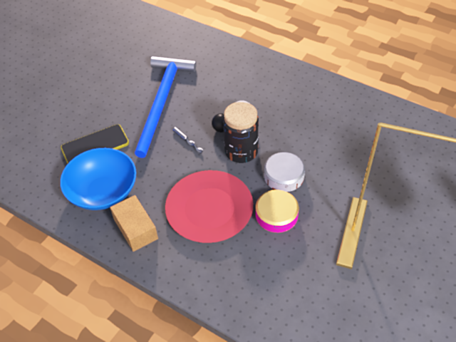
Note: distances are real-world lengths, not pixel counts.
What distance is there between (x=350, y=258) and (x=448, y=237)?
0.206 m

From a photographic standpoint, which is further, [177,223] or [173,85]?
[173,85]

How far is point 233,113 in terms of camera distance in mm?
1190

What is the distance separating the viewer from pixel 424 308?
41.25 inches

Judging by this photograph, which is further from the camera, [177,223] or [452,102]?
[452,102]

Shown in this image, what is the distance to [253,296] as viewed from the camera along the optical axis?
107.3cm

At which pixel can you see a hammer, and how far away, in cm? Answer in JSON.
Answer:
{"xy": [161, 97], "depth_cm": 136.5}

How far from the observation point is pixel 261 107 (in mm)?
1369

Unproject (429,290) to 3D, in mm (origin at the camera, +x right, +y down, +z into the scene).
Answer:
(370, 219, 1070)

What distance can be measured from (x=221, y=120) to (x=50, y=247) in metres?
1.069

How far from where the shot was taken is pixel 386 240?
1138 millimetres

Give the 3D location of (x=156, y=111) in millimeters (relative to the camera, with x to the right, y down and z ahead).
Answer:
(-164, -136, 1339)

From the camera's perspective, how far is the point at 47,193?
48.55 inches

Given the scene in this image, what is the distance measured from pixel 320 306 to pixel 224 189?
12.41 inches

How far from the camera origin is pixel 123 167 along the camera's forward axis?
1.246 metres

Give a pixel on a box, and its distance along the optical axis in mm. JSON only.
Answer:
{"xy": [134, 223], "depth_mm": 1126}

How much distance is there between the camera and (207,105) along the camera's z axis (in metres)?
1.380

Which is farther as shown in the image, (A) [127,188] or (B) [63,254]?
(B) [63,254]

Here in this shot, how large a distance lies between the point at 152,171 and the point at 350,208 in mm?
424
